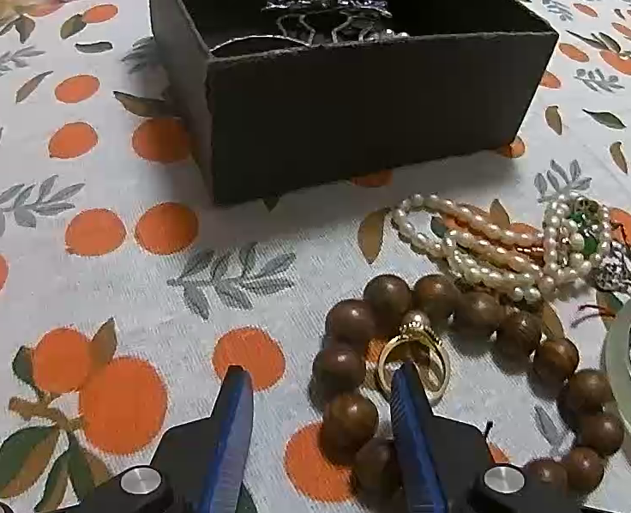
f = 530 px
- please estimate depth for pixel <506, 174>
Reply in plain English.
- The camera is 19.9 centimeters from pixel <506, 174>.
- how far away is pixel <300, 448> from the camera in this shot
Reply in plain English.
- Pixel <300, 448> sits about 12.8 centimeters away.
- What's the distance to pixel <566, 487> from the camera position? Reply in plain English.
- Approximately 12.1 centimeters.
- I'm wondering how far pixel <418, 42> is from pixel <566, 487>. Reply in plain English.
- Close to 13.4 centimeters.
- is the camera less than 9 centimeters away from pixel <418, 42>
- No
